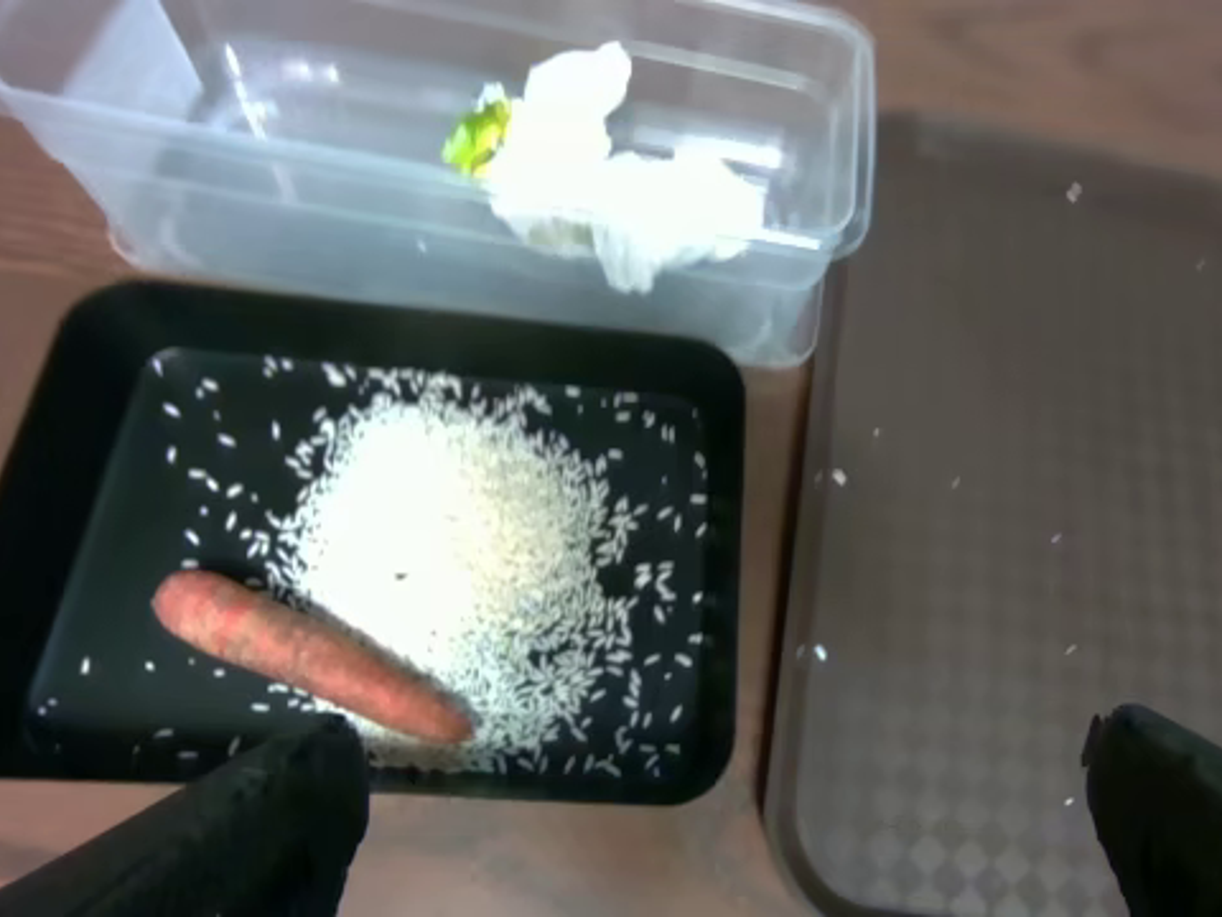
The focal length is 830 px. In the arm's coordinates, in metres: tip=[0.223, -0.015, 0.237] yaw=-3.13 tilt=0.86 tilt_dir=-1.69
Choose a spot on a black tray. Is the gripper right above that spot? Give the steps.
Black tray: at (90, 513)
Where the gripper would land: (617, 786)
Error right in the picture ≈ -0.217 m
Error up in the picture ≈ 0.098 m
Picture right, in the arm's axes = (cos(yaw), sin(yaw)) = (cos(-3.13), sin(-3.13)) = (-1.000, -0.012)
Picture up, in the arm's axes = (-sin(yaw), cos(yaw)) = (0.012, -1.000)
Move = error right * picture right + error up * picture up = -0.217 * (-1.000, -0.012) + 0.098 * (0.012, -1.000) = (0.218, -0.095) m
Target = tip + move = (0.223, -0.015) + (0.218, -0.095) = (0.441, -0.110) m
Distance to move = sqrt(0.218^2 + (-0.095)^2) = 0.238 m
Lined up (within 0.02 m)? 0.238 >= 0.02, so no
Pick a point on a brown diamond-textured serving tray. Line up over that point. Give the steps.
Brown diamond-textured serving tray: at (1098, 538)
Where the gripper would land: (617, 786)
Error right in the picture ≈ 0.220 m
Error up in the picture ≈ 0.111 m
Picture right, in the arm's axes = (cos(yaw), sin(yaw)) = (cos(-3.13), sin(-3.13)) = (-1.000, -0.012)
Picture up, in the arm's axes = (-sin(yaw), cos(yaw)) = (0.012, -1.000)
Move = error right * picture right + error up * picture up = 0.220 * (-1.000, -0.012) + 0.111 * (0.012, -1.000) = (-0.219, -0.114) m
Target = tip + move = (0.223, -0.015) + (-0.219, -0.114) = (0.004, -0.129) m
Distance to move = sqrt((-0.219)^2 + (-0.114)^2) = 0.247 m
Lined up before moving (within 0.02 m)? 0.247 >= 0.02, so no
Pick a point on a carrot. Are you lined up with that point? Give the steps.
Carrot: at (232, 622)
Where the gripper would land: (617, 786)
Error right in the picture ≈ -0.143 m
Error up in the picture ≈ 0.052 m
Picture right, in the arm's axes = (cos(yaw), sin(yaw)) = (cos(-3.13), sin(-3.13)) = (-1.000, -0.012)
Picture up, in the arm's axes = (-sin(yaw), cos(yaw)) = (0.012, -1.000)
Move = error right * picture right + error up * picture up = -0.143 * (-1.000, -0.012) + 0.052 * (0.012, -1.000) = (0.144, -0.050) m
Target = tip + move = (0.223, -0.015) + (0.144, -0.050) = (0.367, -0.065) m
Distance to move = sqrt(0.144^2 + (-0.050)^2) = 0.152 m
Lined up (within 0.02 m)? 0.152 >= 0.02, so no
